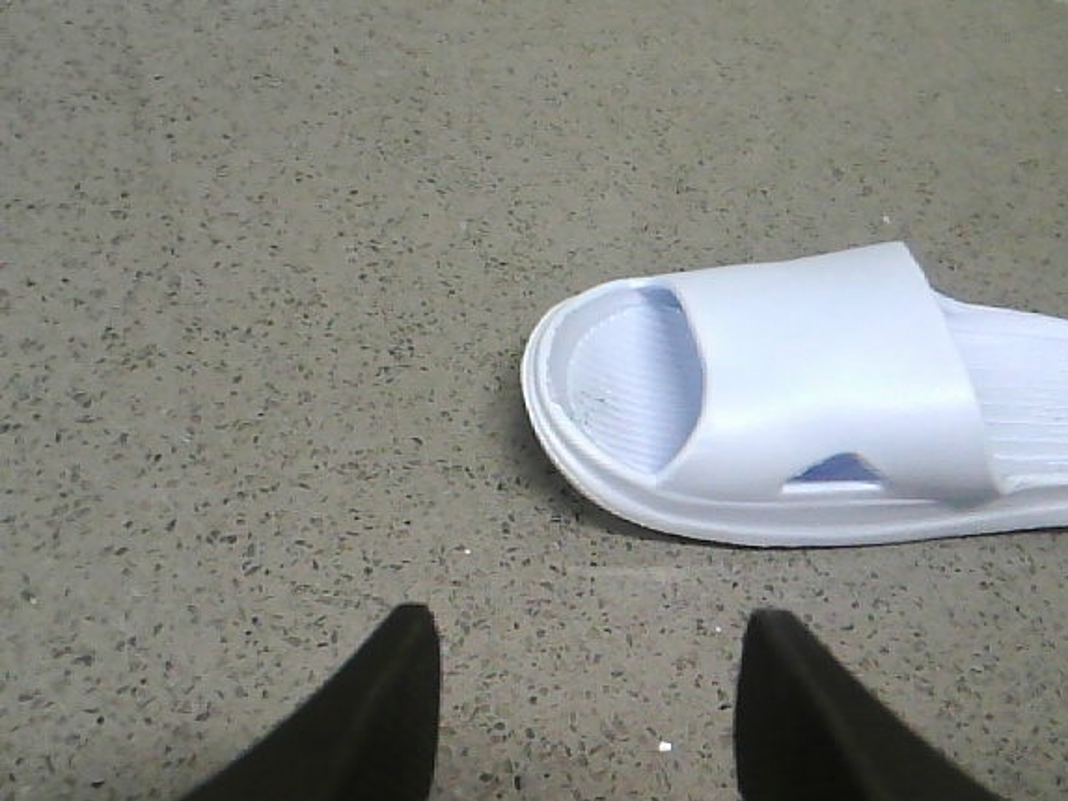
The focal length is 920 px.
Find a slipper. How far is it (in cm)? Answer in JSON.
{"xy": [809, 401], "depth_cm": 25.7}
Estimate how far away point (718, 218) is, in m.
0.373
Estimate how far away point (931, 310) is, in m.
0.277
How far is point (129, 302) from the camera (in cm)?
28.2
